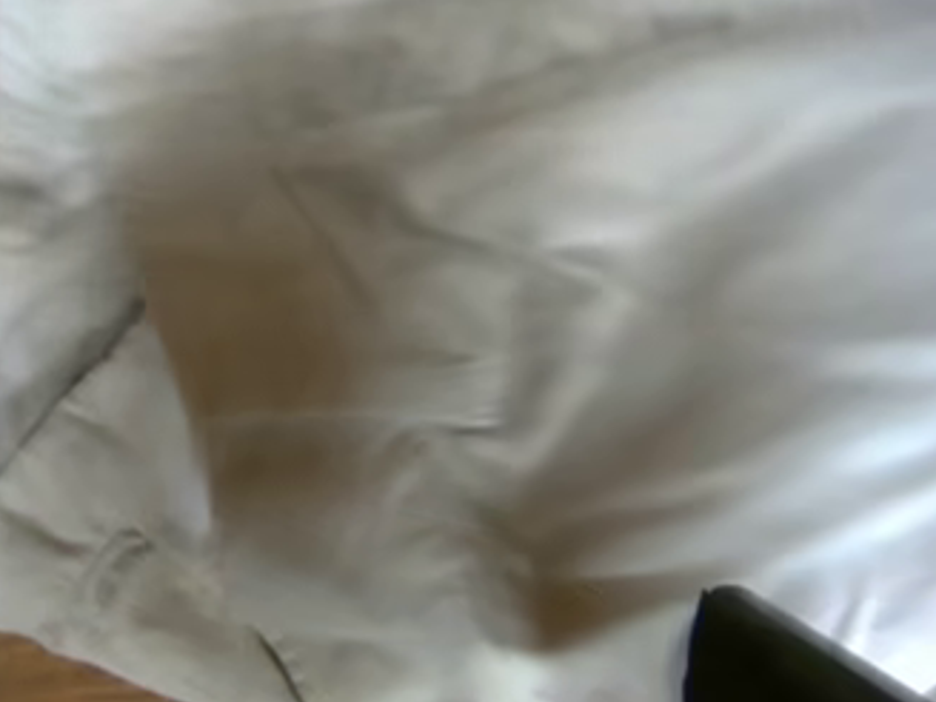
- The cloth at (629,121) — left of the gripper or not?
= No
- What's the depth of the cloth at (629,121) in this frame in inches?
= 10.2
